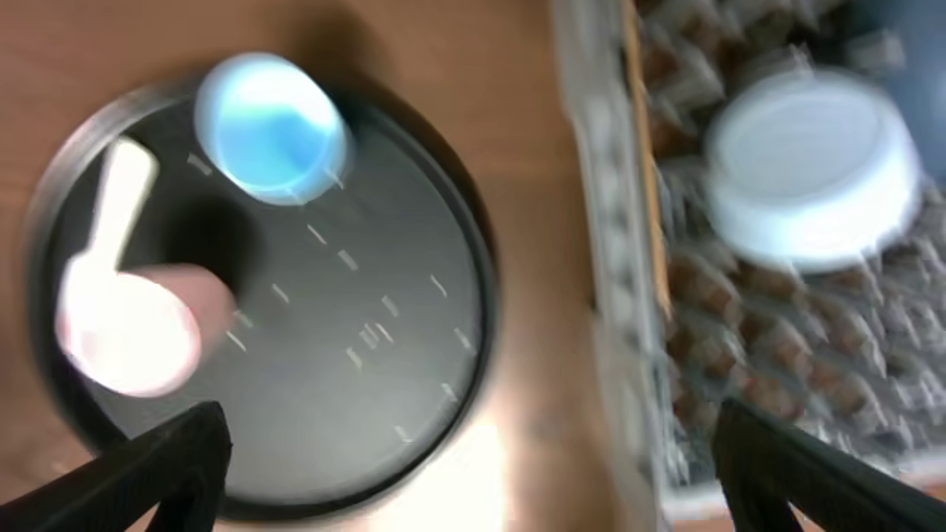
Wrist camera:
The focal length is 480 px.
how far ahead of the gripper tips is the round white bowl at x=812, y=166 along its axis
I need it in inches. The fingertips would draw even with the round white bowl at x=812, y=166 after a forward move of 7.8 inches.
How far do I need to slide sideways to line up with the round white bowl at x=812, y=166? I need it in inches. The side offset from the fingertips to the round white bowl at x=812, y=166 works out to 7.6 inches right.
